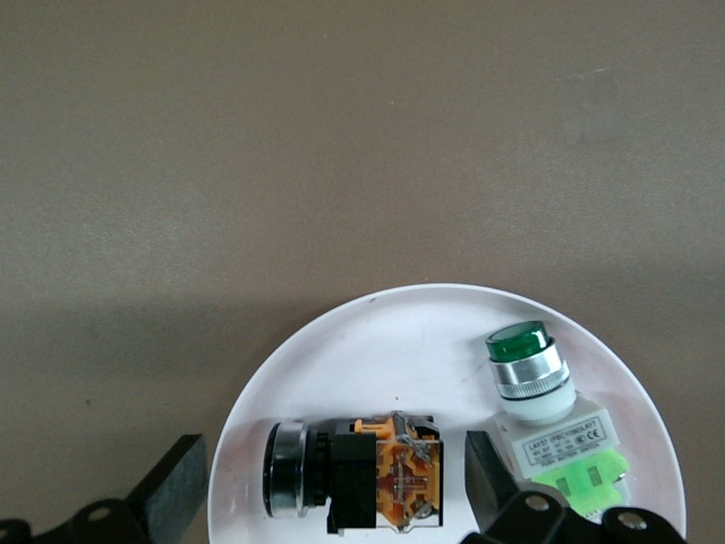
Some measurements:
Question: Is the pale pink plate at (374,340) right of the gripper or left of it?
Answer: right

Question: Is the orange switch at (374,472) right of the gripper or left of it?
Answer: right

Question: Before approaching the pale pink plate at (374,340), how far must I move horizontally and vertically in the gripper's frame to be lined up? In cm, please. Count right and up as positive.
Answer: [1.4, 3.4]

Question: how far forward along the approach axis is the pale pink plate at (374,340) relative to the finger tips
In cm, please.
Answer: 2.4

